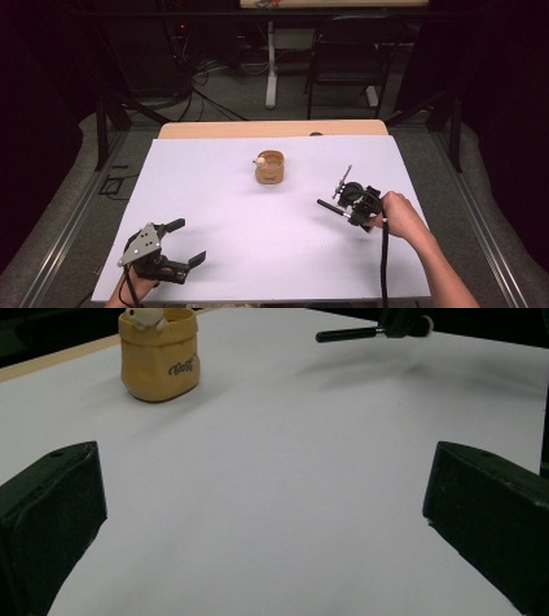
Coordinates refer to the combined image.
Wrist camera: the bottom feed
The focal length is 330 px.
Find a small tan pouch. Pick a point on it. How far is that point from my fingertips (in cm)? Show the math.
Where the fingertips would meet: at (271, 471), depth ≈ 11.2 cm
Small tan pouch: at (158, 354), depth ≈ 30.9 cm
Ahead = object depth − fingertip depth = 30.9 − 11.2 = 19.7 cm
Right of the fingertips ≈ -8.7 cm
Down from the fingertips ≈ -9.8 cm
Distance = √(ahead² + right² + down²) = √(19.7² + (-8.7)² + (-9.8)²) = 23.7 cm
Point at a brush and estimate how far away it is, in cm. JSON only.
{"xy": [349, 334], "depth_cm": 37.2}
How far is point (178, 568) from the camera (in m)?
0.184
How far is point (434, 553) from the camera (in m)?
0.194
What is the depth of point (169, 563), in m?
0.186
